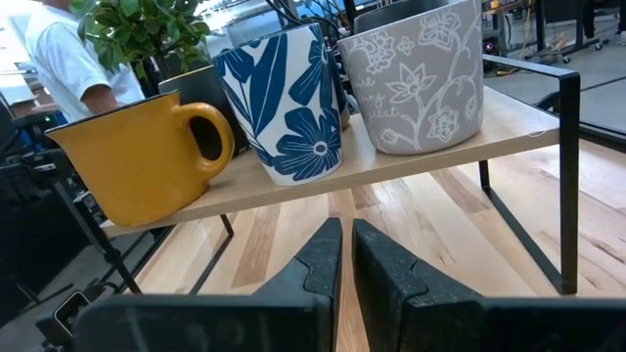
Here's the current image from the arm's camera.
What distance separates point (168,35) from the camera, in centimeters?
56.4 cm.

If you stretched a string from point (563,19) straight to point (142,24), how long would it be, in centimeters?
537.6 cm.

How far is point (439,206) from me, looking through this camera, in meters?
0.424 m.

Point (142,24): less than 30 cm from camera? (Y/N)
N.

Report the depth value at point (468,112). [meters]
0.223 m.

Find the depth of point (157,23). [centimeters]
53.5 cm.

